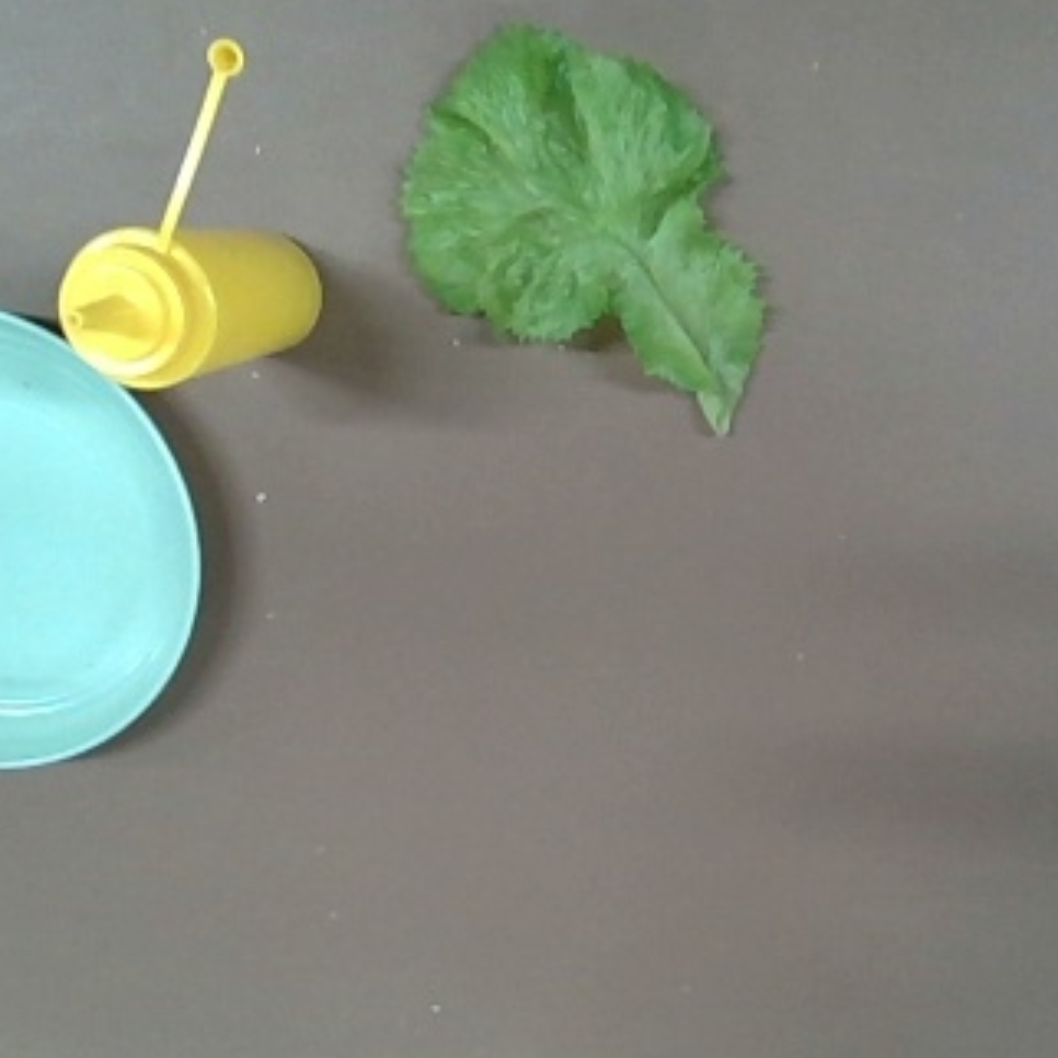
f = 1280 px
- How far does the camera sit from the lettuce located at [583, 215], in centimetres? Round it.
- 50 centimetres
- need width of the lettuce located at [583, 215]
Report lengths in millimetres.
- 145 millimetres
